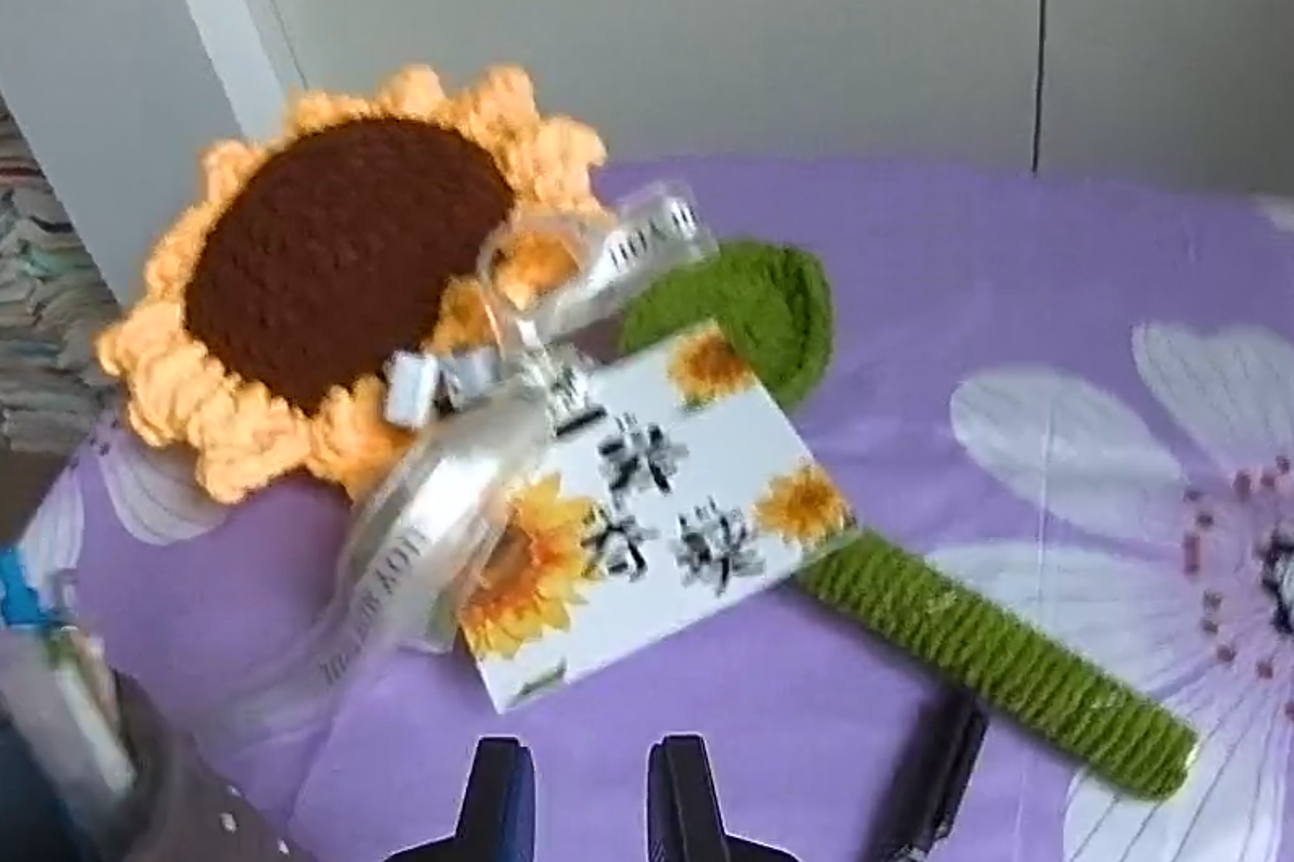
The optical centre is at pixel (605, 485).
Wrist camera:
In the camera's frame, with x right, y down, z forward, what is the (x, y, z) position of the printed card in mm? [21, -2, 277]
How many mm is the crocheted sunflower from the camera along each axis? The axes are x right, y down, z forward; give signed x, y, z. [-92, -86, 321]
